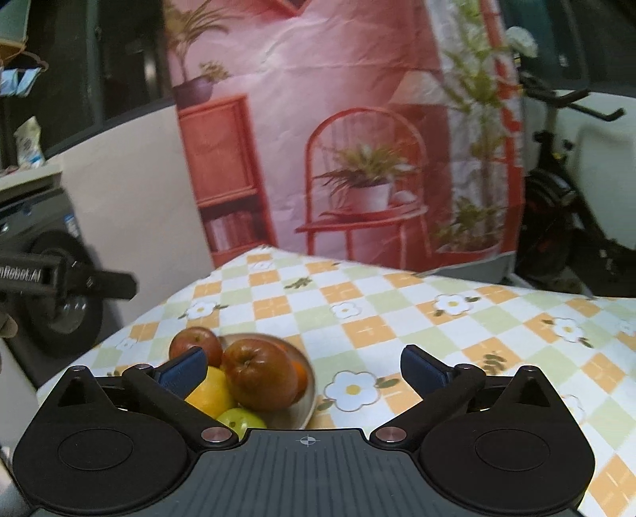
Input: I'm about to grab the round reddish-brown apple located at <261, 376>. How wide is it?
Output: 59 mm
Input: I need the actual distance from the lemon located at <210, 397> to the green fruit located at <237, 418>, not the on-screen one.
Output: 35 mm
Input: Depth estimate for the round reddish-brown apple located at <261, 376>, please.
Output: 218 mm
